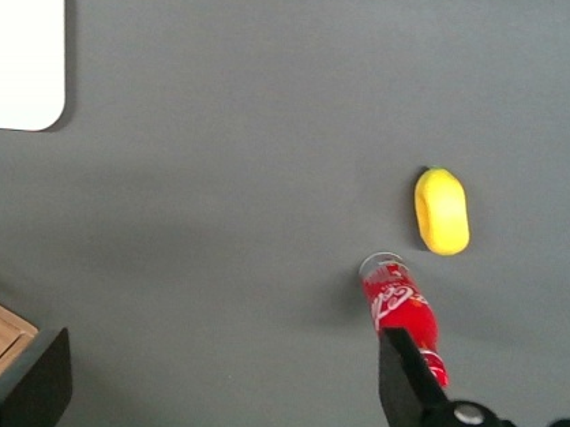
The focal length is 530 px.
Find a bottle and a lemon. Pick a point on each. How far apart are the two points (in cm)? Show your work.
Bottle: at (398, 306), depth ≈ 44.5 cm
Lemon: at (441, 201), depth ≈ 48.9 cm
Gap in the image plane ≈ 10.0 cm
Depth gap = 48.9 - 44.5 = 4.4 cm
Distance = sqrt(gap in the image plane^2 + depth gap^2) = sqrt(10.0^2 + 4.4^2) = 10.9 cm
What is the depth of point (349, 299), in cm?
56.2
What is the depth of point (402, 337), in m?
0.128
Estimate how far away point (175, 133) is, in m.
0.533
